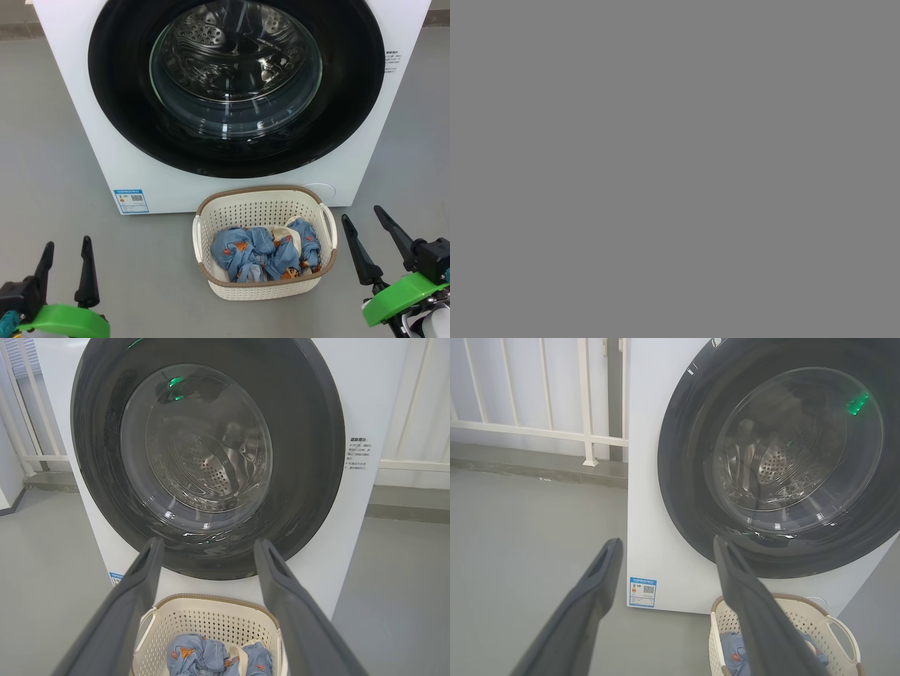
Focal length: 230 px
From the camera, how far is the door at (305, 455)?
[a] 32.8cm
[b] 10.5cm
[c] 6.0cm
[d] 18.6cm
[a]
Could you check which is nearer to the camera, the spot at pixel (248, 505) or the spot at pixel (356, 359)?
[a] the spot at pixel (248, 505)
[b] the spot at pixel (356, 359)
[b]
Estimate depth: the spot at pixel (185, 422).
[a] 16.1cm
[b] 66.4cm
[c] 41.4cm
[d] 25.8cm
[c]
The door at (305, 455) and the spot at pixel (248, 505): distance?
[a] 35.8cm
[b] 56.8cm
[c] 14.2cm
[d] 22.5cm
[c]
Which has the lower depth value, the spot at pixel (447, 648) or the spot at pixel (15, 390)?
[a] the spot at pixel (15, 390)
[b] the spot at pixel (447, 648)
[b]
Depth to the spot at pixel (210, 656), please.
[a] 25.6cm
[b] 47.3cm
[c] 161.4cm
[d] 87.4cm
[b]
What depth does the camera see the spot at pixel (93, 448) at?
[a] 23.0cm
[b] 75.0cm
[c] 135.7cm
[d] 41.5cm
[d]
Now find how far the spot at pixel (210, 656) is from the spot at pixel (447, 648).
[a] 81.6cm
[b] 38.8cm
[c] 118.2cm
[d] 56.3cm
[d]
